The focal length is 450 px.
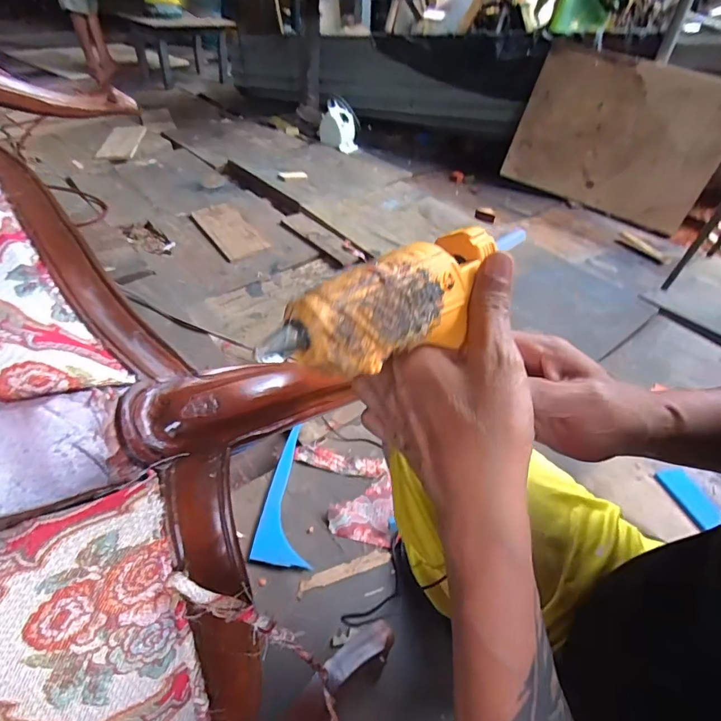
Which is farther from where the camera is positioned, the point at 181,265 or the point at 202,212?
the point at 202,212

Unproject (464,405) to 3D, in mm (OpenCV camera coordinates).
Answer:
(52, 22, 224)

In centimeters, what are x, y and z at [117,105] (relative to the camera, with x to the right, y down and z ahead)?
(-46.0, -48.3, 84.8)

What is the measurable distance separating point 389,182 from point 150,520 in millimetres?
2095

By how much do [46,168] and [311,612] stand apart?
2.254m

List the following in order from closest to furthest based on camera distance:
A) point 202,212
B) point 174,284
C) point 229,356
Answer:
1. point 229,356
2. point 174,284
3. point 202,212

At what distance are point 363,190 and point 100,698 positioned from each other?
6.616 ft

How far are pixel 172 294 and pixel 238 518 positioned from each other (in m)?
0.836

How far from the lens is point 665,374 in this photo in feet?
4.171

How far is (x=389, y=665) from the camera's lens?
684mm

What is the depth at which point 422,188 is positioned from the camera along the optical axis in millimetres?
2083

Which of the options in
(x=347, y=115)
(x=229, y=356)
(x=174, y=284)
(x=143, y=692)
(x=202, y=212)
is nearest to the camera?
(x=143, y=692)

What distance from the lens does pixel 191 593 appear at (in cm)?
25.3

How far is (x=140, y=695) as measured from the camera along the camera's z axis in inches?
10.00

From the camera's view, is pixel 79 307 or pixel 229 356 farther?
pixel 229 356

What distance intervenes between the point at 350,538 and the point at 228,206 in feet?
4.776

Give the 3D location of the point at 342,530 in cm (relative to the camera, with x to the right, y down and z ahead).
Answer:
(-3.4, 31.4, 82.6)

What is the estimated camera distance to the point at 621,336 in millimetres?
1351

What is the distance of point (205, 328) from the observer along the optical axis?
1268 millimetres

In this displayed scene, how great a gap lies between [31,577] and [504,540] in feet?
0.764

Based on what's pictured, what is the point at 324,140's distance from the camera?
2358 millimetres

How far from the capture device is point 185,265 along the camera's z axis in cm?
156.2

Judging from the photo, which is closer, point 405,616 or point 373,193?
point 405,616
